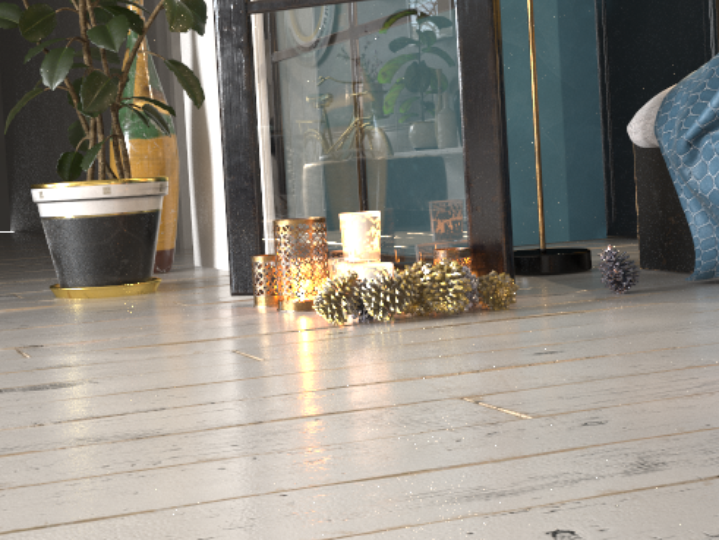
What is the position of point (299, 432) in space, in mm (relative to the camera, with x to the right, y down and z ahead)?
(-65, 174, 1397)

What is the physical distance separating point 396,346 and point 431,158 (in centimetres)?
81

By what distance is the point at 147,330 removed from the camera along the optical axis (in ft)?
8.04

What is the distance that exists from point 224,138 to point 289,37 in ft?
0.89

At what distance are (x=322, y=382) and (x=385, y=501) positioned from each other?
628mm

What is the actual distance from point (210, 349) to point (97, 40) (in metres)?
1.20

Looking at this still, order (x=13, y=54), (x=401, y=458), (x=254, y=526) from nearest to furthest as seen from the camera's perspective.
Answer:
(x=254, y=526) → (x=401, y=458) → (x=13, y=54)

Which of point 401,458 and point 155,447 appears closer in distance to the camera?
point 401,458

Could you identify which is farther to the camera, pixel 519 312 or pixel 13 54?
pixel 13 54

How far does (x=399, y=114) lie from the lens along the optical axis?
278 cm

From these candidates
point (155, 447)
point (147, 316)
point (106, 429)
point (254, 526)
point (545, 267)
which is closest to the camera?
point (254, 526)

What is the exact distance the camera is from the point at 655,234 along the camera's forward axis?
10.1 feet

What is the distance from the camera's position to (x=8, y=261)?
17.2ft

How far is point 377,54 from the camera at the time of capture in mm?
2783

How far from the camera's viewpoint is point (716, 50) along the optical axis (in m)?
3.88

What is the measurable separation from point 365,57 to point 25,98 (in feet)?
3.35

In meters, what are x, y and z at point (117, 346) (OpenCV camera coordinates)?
(-0.42, 0.13, 2.22)

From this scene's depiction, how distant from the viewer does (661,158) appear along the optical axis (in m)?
3.04

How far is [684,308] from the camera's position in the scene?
7.71 feet

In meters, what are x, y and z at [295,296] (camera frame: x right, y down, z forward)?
(-0.14, 0.06, 2.74)

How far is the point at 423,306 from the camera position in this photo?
2.41m

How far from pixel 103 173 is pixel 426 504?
2.37m

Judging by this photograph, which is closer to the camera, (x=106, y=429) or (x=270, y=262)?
(x=106, y=429)
